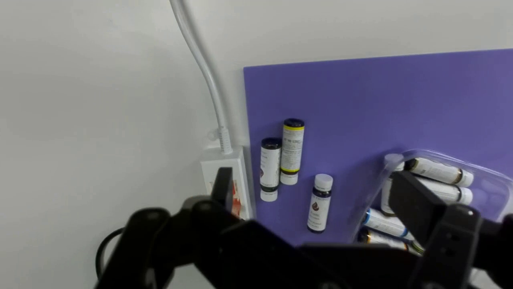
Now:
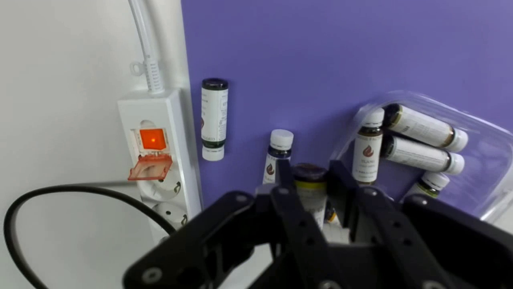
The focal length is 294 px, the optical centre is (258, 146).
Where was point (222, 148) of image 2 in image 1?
[276, 191]
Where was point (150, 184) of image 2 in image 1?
hidden
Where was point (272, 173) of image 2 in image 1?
[317, 210]
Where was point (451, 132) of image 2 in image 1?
[459, 172]
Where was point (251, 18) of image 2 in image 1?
[299, 94]
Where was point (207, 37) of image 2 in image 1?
[265, 108]
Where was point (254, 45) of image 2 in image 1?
[300, 113]
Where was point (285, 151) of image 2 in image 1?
[327, 192]
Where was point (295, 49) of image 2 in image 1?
[332, 114]
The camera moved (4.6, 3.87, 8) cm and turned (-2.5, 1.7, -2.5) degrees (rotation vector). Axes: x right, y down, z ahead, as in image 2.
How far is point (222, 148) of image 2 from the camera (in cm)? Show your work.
Same point in image 1: (276, 191)
Lens distortion: small
Without the rotation = (276, 191) rotated by (2.5, -1.7, 2.5) degrees = (265, 178)
Disparity in x = 265 - 222 = 43 px
Pixels from centre = 265 - 258 = 7 px
Depth = (focal length · move right - pixels from centre · move ahead) / disparity = (294 · 4.6 - 7 · 8) / 43 = (1352.4 - 56) / 43 = 1296.4 / 43 = 30.1 cm
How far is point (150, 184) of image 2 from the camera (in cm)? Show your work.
Same point in image 1: hidden, so can't triangulate
Depth ≈ 30.0 cm
